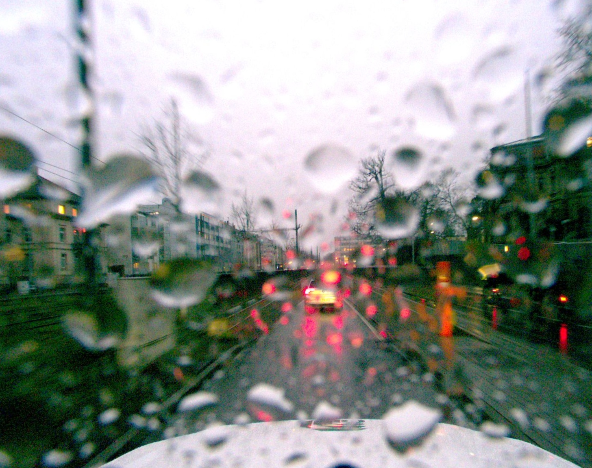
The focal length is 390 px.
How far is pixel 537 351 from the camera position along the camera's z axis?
18.5 ft

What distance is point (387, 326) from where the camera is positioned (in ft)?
34.4

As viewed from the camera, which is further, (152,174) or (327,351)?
(327,351)

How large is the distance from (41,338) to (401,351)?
8606mm

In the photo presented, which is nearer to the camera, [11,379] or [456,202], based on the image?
[11,379]

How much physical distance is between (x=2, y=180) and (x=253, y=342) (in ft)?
173

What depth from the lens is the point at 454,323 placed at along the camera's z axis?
847 cm

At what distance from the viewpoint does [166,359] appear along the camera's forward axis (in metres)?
6.50

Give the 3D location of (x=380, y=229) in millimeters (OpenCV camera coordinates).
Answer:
(15076, -729, 68286)

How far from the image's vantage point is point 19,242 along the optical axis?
5662 centimetres

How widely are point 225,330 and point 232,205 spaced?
12.7m

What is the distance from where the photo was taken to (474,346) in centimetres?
639

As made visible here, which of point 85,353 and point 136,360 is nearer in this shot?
point 136,360

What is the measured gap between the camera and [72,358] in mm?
6903

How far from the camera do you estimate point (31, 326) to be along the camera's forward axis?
1185 cm

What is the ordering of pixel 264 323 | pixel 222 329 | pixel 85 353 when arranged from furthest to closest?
pixel 264 323, pixel 222 329, pixel 85 353

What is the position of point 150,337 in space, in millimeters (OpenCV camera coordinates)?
(-2325, 1670, 6469)

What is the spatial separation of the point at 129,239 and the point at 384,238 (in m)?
47.2

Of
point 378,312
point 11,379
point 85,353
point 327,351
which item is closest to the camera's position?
point 11,379

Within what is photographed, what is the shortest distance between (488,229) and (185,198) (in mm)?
47774

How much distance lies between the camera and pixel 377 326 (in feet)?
35.1

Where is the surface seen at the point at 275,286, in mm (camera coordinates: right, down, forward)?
(-953, 2577, 19573)

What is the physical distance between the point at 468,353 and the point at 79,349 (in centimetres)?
715
